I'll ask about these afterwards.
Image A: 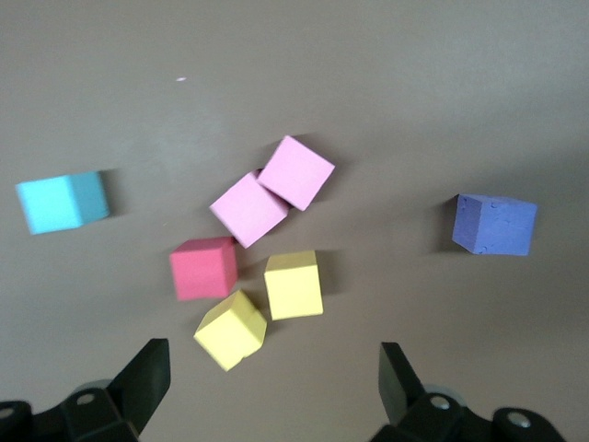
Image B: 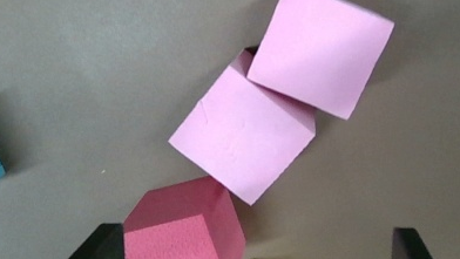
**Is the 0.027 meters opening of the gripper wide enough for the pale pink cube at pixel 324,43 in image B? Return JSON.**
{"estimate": false}

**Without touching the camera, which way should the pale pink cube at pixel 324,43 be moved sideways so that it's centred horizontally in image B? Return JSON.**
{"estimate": "left"}

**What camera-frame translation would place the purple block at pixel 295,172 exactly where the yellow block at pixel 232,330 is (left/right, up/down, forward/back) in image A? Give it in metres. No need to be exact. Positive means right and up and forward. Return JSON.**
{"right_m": -0.08, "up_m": -0.19, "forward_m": 0.05}

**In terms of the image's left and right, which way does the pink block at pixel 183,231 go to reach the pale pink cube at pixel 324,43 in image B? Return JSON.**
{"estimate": "right"}

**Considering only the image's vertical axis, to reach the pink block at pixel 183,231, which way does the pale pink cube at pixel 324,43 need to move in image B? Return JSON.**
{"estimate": "down"}

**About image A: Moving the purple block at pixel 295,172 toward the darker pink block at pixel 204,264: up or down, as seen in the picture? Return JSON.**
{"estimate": "down"}

